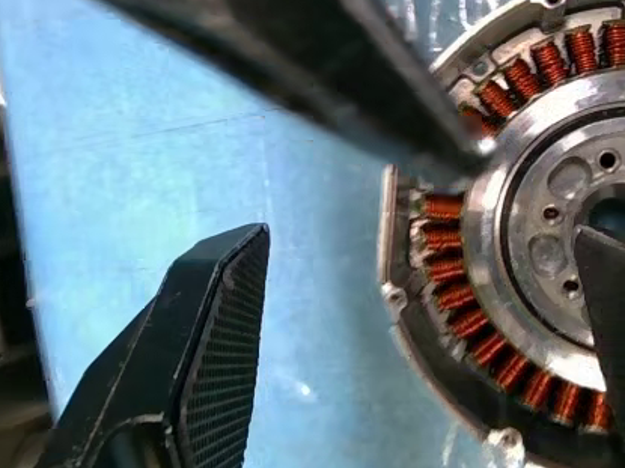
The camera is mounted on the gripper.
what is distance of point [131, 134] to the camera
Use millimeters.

191

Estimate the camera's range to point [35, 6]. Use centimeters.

19.5

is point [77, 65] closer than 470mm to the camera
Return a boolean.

true

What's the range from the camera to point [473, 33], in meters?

0.117

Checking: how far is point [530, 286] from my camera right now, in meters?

0.125

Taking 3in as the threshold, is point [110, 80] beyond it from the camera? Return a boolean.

true

